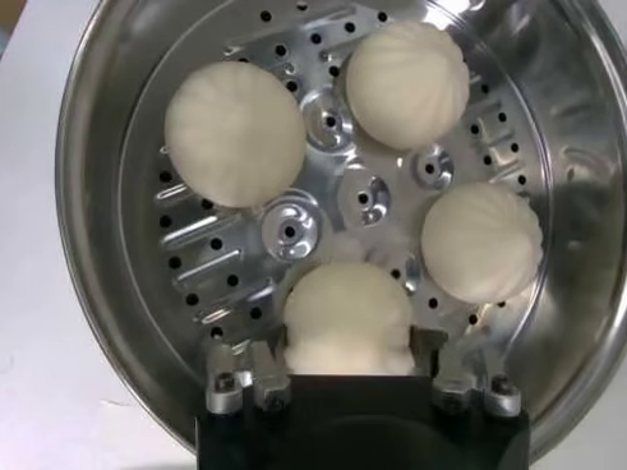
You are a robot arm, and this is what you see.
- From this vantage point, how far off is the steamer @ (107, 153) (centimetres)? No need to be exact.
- It's 20 centimetres away.
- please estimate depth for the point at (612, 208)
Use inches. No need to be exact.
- Around 9 inches.
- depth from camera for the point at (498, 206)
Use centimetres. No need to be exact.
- Estimated at 24 centimetres.
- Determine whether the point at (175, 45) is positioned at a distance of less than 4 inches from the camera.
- no
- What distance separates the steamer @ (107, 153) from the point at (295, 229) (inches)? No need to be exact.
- They're about 4 inches apart.
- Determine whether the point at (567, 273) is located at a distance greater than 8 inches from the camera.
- yes
